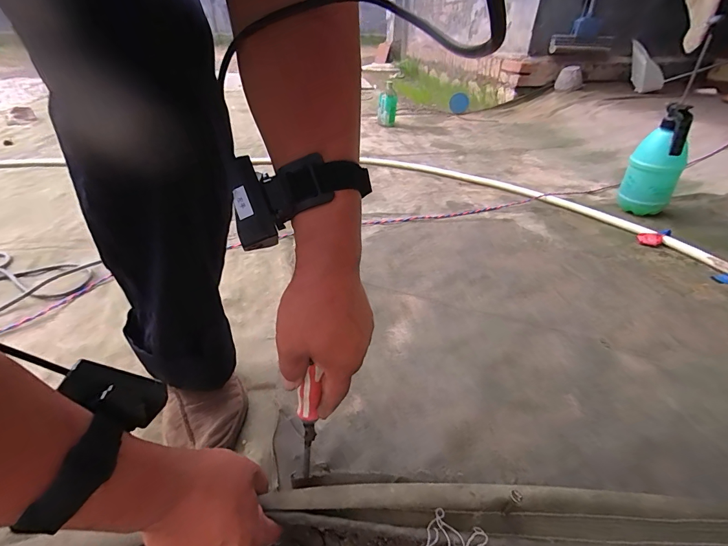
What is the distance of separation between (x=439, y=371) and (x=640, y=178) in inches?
31.49

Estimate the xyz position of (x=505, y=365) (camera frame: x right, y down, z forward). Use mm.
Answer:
(217, 143, 565)

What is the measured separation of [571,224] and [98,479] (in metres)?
1.089

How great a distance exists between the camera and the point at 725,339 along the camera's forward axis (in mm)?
593

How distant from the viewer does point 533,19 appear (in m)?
2.278

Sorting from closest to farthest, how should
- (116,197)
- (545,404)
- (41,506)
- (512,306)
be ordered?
(41,506), (116,197), (545,404), (512,306)

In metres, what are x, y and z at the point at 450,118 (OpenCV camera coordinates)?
(0.509, -0.905, 2.160)

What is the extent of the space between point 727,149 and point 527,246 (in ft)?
3.182

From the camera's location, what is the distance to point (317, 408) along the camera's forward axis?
1.155 feet

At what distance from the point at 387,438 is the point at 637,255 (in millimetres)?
735

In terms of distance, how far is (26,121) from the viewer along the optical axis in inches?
82.47

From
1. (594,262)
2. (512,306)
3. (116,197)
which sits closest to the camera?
(116,197)

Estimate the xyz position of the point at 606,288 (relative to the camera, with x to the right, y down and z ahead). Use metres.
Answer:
(0.483, 0.032, 0.734)

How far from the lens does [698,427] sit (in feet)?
1.525

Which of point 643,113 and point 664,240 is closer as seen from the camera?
point 664,240

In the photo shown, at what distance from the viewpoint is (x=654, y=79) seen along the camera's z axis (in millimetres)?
2079

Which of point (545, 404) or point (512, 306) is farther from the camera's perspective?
point (512, 306)

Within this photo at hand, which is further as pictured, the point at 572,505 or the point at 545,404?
the point at 545,404

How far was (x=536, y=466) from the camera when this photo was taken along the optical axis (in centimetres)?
43.6

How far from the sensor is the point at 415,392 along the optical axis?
536 millimetres

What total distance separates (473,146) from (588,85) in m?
1.200

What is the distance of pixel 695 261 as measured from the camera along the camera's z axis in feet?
2.579

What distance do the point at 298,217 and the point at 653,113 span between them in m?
1.743
